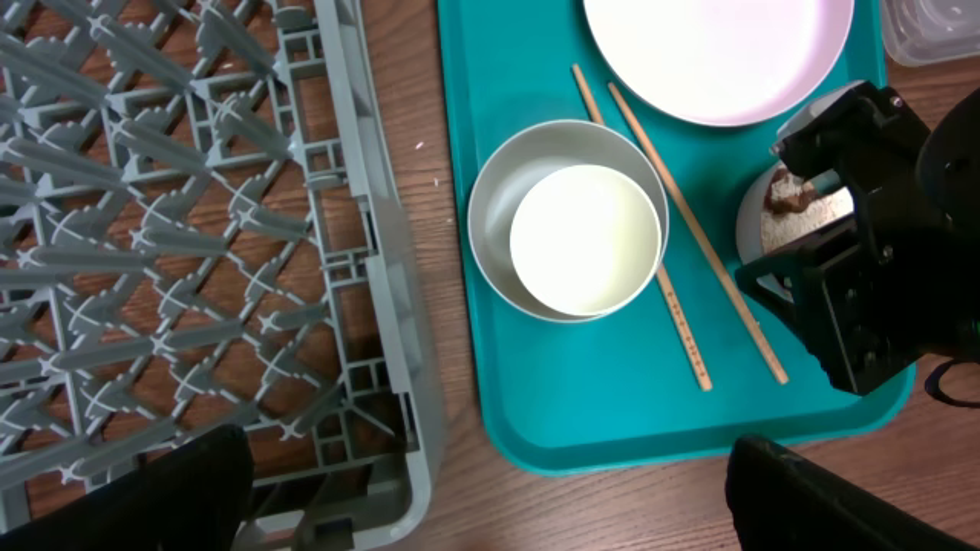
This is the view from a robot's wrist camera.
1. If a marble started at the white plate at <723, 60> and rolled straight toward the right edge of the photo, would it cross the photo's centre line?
no
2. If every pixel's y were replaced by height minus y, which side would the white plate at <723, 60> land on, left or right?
right
